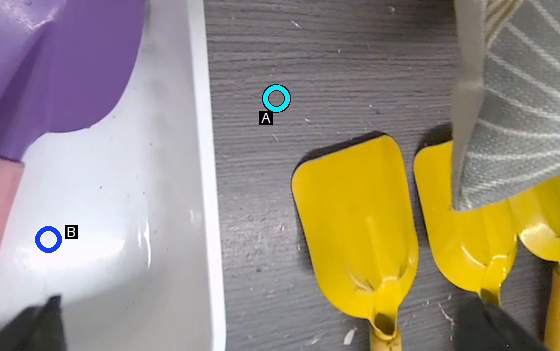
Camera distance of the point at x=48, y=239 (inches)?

Close to 8 inches.

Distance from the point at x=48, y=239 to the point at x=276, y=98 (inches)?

Somewhere around 5 inches.

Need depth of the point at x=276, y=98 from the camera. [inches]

Maybe 9 inches.

